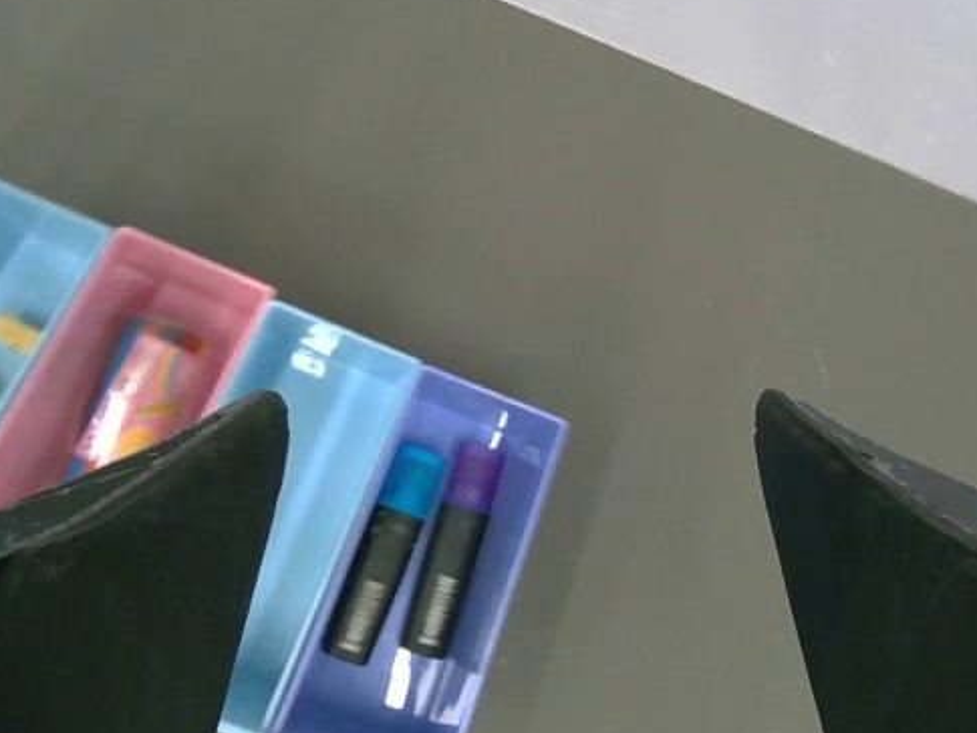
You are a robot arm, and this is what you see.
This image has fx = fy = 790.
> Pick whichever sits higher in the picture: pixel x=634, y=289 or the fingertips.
pixel x=634, y=289
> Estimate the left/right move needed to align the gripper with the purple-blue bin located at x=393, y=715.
left 6.7 centimetres
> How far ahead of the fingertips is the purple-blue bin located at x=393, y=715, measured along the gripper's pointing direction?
0.9 centimetres
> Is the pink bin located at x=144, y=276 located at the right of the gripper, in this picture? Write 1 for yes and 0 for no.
0
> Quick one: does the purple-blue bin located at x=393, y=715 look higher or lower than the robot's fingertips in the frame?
lower
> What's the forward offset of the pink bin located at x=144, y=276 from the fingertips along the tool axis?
17.9 centimetres
